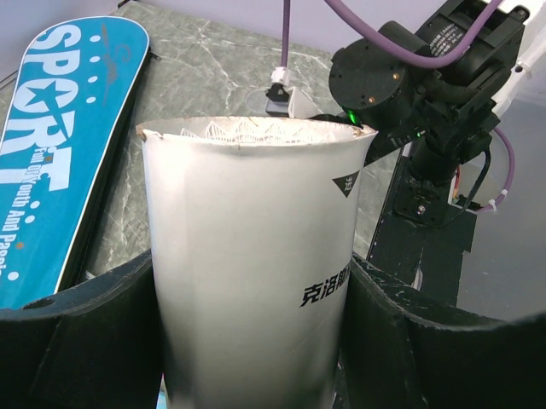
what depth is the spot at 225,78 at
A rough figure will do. 64 cm
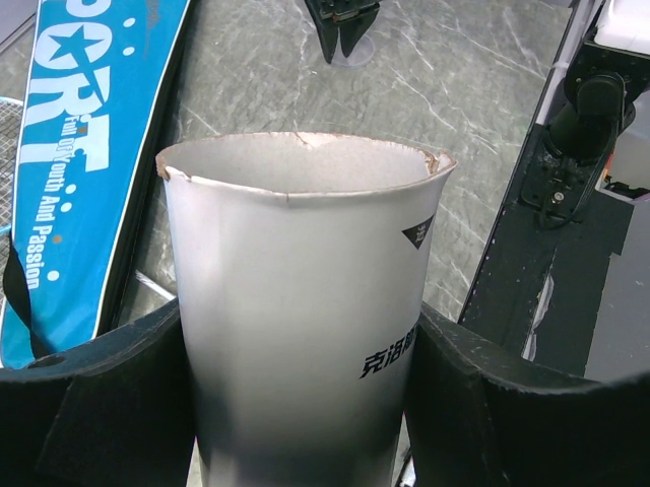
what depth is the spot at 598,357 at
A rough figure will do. 37 cm
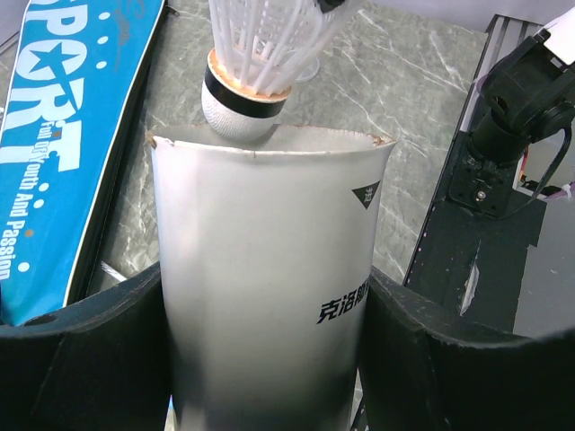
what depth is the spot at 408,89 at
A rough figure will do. 52 cm
